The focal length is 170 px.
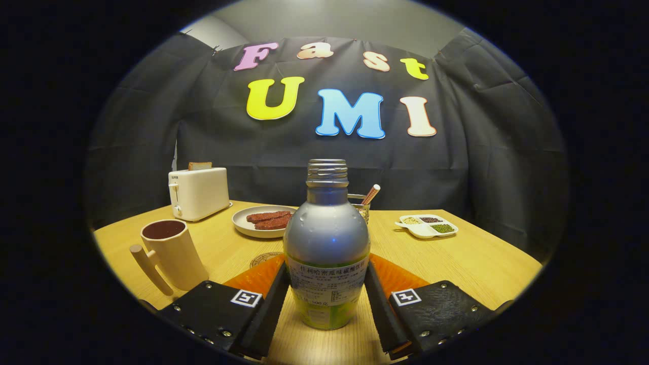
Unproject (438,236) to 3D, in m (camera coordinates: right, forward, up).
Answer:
(0.278, 0.337, -0.139)

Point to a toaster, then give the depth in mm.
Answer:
(199, 193), 363 mm

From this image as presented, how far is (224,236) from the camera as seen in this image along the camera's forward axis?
0.301m

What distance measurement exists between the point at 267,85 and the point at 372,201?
832 mm

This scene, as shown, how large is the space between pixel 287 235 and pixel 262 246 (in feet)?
0.745

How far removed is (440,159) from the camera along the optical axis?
675mm

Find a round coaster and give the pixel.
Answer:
[263,258]

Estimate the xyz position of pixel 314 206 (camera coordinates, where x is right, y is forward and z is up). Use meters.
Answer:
(-0.009, 0.102, -0.012)

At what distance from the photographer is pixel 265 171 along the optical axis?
2.253 ft

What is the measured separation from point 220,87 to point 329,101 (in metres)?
0.679

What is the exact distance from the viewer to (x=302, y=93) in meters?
0.655

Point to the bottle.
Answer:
(325, 248)

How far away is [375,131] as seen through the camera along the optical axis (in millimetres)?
673

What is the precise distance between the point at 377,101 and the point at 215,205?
824mm

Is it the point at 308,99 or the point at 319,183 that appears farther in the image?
the point at 308,99

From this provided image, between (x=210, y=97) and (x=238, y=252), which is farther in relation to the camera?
(x=210, y=97)

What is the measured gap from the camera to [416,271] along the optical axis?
21.4 centimetres

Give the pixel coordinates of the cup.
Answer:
(173,253)

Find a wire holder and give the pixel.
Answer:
[361,207]

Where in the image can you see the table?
(476, 258)

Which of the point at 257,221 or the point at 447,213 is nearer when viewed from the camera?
the point at 257,221

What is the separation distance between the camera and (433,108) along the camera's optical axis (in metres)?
0.657

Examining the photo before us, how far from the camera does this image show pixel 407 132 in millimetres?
671
